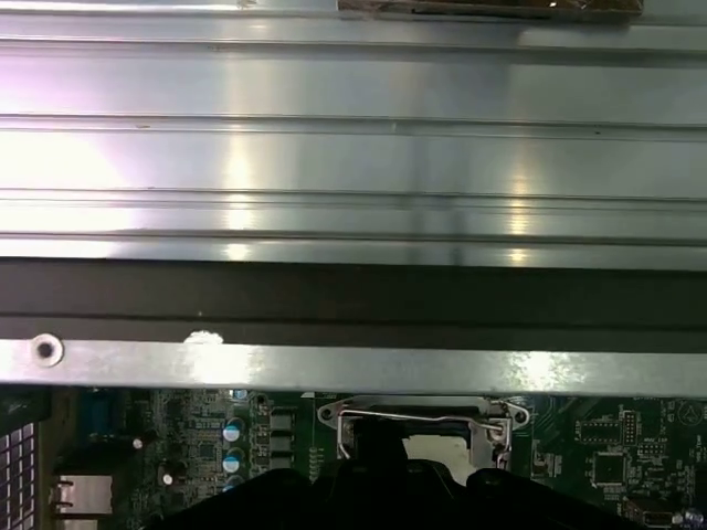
farther from lens, the socket lever at <419, 417> or the spot at <19, 394>: The socket lever at <419, 417>.
farther from lens, the spot at <37, 425> or the spot at <293, 459>: The spot at <293, 459>.
camera-to-spot at <59, 123> distance: 0.23m.
estimated depth of the spot at <678, 151>: 0.24m.
estimated depth of the spot at <493, 150>: 0.24m.
the spot at <320, 166> camera depth: 0.24m.
est. distance the spot at <19, 394> to the socket lever at <419, 417>: 0.16m.
estimated 3D distance, the spot at <320, 166> to the spot at <59, 123>: 0.14m.
